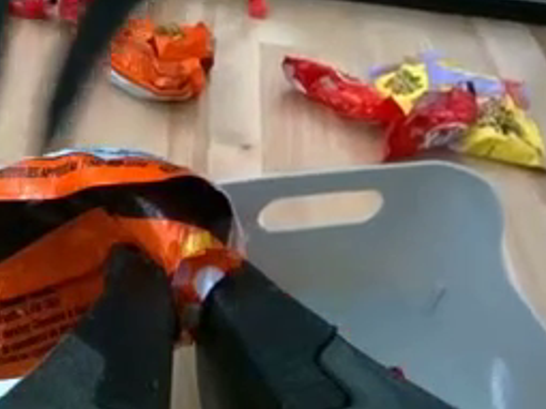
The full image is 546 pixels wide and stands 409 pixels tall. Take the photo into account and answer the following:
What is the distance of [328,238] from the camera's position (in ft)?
1.083

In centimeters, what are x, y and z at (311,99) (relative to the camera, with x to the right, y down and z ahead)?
(2.4, -7.1, 48.1)

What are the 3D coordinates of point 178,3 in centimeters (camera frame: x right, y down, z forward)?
(-7.4, -16.0, 54.0)

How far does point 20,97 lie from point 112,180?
349 mm

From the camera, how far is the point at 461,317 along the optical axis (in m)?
0.346

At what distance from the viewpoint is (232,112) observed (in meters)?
0.454

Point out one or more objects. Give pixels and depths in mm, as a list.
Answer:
- orange wrapped candy [37, 266]: 106 mm

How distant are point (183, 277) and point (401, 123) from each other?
35.8 cm

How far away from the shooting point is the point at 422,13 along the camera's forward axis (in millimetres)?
601

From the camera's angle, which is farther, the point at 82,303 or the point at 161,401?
the point at 82,303

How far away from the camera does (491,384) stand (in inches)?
12.99

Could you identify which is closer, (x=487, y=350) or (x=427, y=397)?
(x=427, y=397)

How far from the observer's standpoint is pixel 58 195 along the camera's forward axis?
10.2 cm

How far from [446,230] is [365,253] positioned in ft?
0.121

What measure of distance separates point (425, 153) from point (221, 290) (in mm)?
381

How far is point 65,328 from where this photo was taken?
10.8 cm

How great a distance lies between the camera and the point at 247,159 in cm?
42.3
